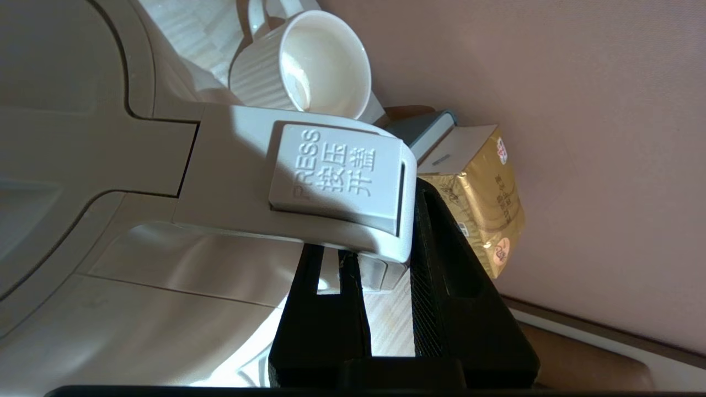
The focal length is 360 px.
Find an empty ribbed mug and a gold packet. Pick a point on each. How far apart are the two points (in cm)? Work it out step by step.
Empty ribbed mug: pixel (309, 66), depth ~ 32.7 cm
Gold packet: pixel (486, 199), depth ~ 34.1 cm
Difference across the image ~ 20.7 cm
Depth difference = 34.1 - 32.7 = 1.4 cm
Total distance = sqrt(difference across the image**2 + depth difference**2) = sqrt(20.7**2 + 1.4**2) = 20.7 cm
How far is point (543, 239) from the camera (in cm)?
50.3
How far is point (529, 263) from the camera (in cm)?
57.9
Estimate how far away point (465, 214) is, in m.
0.342
